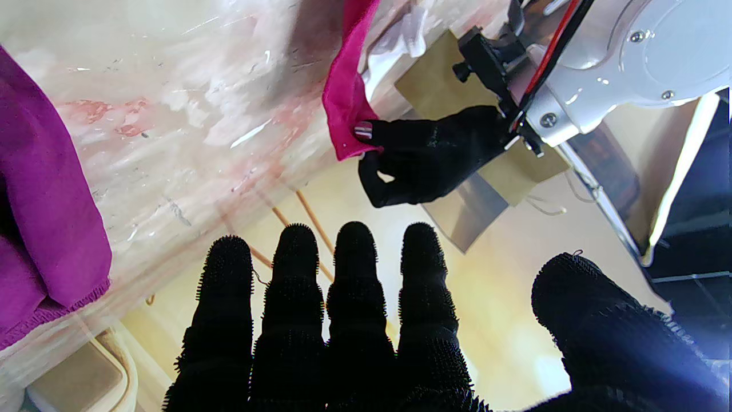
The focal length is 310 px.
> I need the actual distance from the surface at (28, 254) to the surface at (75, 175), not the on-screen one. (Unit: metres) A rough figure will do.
0.06m
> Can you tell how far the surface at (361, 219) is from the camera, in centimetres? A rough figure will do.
74cm
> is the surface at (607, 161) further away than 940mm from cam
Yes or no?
yes
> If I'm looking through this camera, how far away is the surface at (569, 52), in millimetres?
212mm
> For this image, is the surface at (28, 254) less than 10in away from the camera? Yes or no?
yes
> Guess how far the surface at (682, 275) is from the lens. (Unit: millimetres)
2429mm
